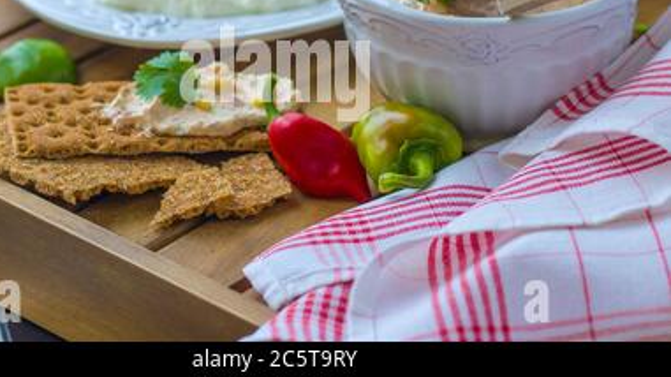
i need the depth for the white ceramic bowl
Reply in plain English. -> Roughly 33.3 in from the viewpoint.
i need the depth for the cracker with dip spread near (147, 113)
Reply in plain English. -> Roughly 34.4 in from the viewpoint.
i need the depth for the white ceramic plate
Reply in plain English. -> Roughly 37.6 in from the viewpoint.
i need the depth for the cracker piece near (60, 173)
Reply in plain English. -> Roughly 33.7 in from the viewpoint.
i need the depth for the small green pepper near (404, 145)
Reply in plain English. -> Roughly 33.6 in from the viewpoint.
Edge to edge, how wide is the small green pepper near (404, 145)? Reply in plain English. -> Close to 1.6 in.
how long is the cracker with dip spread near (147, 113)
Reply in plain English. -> Around 4.5 in, longest side.
